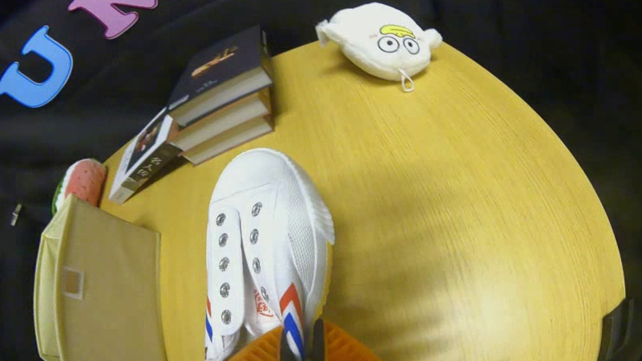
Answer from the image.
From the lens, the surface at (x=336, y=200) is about 293 millimetres away.
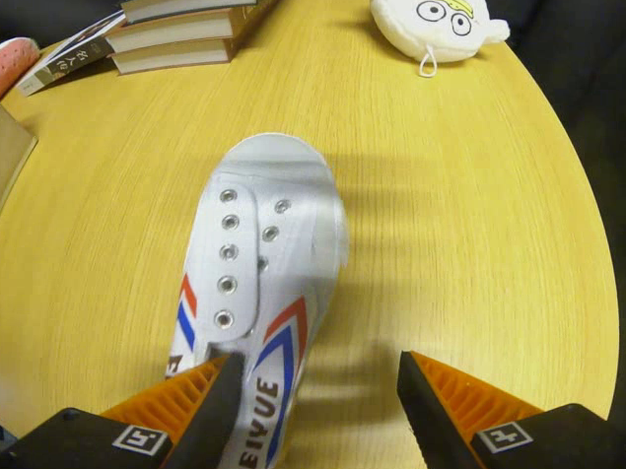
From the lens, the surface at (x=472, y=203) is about 219 millimetres away.
